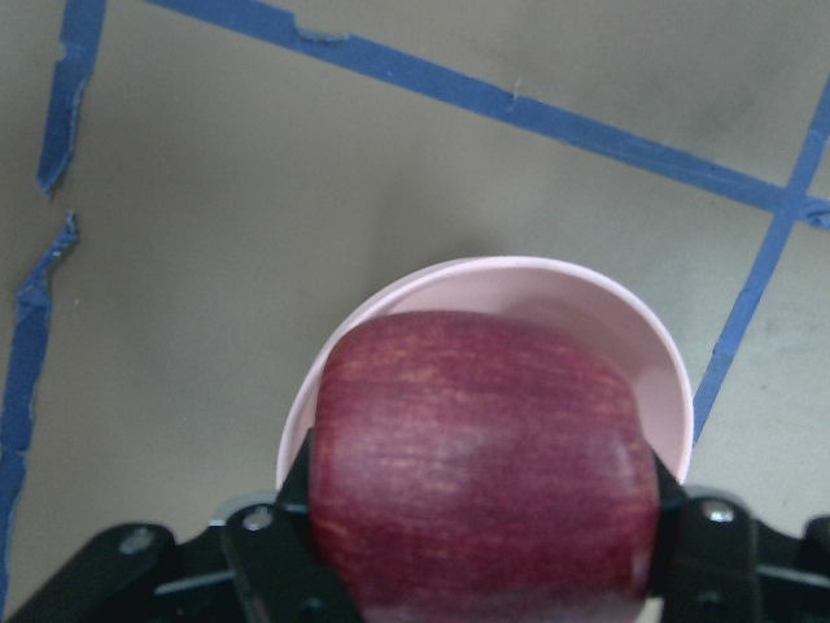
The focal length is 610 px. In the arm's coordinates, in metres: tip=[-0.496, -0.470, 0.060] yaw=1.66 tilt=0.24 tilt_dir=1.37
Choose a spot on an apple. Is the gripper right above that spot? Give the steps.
Apple: pixel (483, 486)
Where the gripper would land: (469, 456)
Offset right in the picture ≈ -0.011 m, after correcting for the viewing angle (in raw pixels, the point is right of the landing spot)
Offset up in the picture ≈ 0.021 m, after correcting for the viewing angle (in raw pixels, the point is below the landing spot)
Picture right, in the arm's axes = (cos(yaw), sin(yaw)) = (cos(1.66), sin(1.66)) = (-0.089, 0.996)
Picture up, in the arm's axes = (-sin(yaw), cos(yaw)) = (-0.996, -0.089)
Move = offset right × picture right + offset up × picture up = -0.011 × (-0.089, 0.996) + 0.021 × (-0.996, -0.089) = (-0.020, -0.013) m
New position = tip + move = (-0.496, -0.470) + (-0.020, -0.013) = (-0.516, -0.483) m
Distance to move = √((-0.020)² + (-0.013)²) = 0.024 m
Lined up (within 0.02 m)? 0.024 ≥ 0.02, so no
